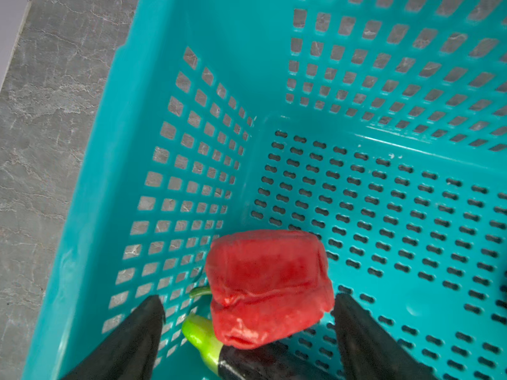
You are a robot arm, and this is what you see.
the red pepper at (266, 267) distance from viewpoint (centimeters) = 11.7
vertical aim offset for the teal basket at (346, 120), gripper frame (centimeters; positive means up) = 5.9
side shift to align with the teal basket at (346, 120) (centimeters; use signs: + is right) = 7.4
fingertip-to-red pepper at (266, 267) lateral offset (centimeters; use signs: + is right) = 1.3
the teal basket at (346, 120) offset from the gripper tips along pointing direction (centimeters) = 9.1
